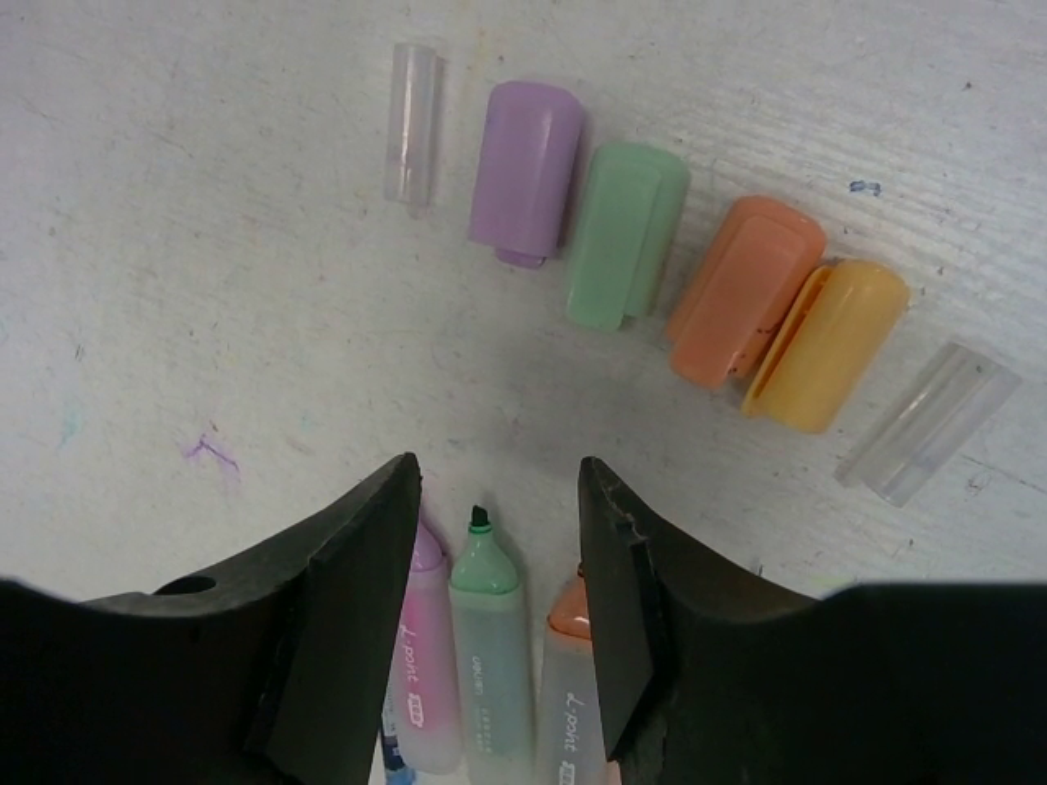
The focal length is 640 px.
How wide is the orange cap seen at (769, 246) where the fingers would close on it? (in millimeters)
22 mm
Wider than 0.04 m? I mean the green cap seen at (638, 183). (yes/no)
no
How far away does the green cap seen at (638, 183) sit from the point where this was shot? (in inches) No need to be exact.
6 in
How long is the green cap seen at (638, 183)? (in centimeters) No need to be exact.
4 cm
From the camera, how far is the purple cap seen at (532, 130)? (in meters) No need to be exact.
0.15 m
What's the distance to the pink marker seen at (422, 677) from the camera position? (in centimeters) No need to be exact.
21 cm
